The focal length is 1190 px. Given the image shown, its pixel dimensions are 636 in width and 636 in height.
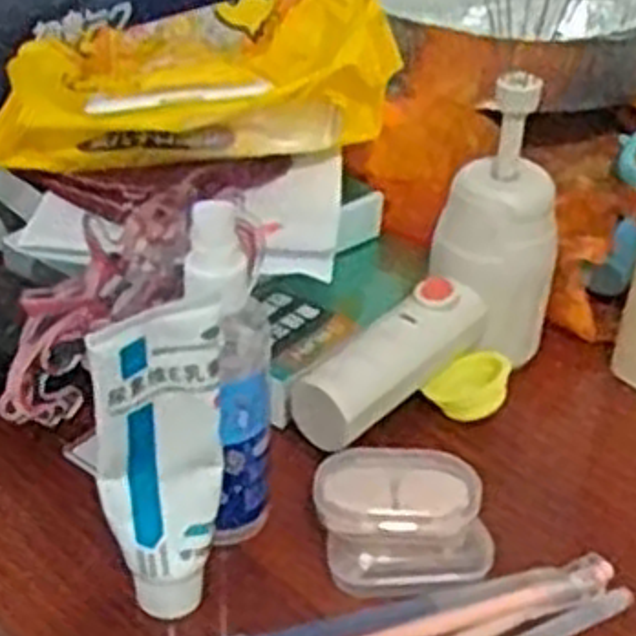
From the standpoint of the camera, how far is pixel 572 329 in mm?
587

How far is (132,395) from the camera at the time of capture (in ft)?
1.24

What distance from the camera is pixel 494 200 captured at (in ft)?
1.74

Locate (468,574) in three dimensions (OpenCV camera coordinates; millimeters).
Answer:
(56, 95, 442)

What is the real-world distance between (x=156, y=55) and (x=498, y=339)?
0.811 feet

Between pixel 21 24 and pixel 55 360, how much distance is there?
28.0cm

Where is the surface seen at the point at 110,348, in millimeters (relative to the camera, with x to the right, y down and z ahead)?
(-64, 9, 362)

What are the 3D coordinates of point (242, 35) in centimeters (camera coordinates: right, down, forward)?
(-4.2, -15.0, 65.5)

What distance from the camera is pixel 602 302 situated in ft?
2.02

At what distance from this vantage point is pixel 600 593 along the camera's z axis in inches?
17.32

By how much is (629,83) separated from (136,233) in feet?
1.13

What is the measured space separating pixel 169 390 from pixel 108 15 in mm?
371

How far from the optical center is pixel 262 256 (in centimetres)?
52.5

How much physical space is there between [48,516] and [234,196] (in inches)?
7.10

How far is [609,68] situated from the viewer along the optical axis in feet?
2.24

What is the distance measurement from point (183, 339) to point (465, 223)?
197 mm

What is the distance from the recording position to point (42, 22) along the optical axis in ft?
2.17

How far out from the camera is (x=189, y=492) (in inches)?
16.12
